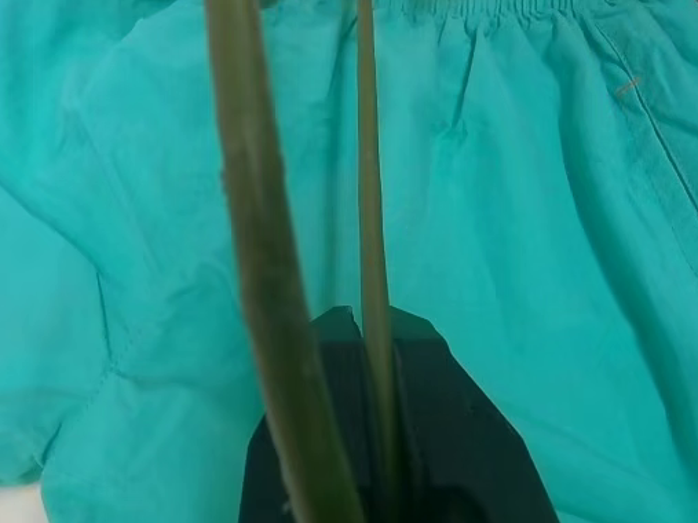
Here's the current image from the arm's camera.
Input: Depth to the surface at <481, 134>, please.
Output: Relative to the camera, the surface at <481, 134> sits at a depth of 22.1 centimetres.
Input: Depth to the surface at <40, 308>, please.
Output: Relative to the camera, the surface at <40, 308> sits at a depth of 19.9 centimetres.
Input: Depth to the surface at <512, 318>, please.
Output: Relative to the camera, the surface at <512, 318> sits at a depth of 19.0 centimetres.
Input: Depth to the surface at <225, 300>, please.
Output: Relative to the camera, the surface at <225, 300> sits at a depth of 19.6 centimetres.
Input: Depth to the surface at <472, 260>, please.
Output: Relative to the camera, the surface at <472, 260> sits at a depth of 19.9 centimetres.
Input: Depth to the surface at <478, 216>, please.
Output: Relative to the camera, the surface at <478, 216> sits at a depth of 20.8 centimetres.
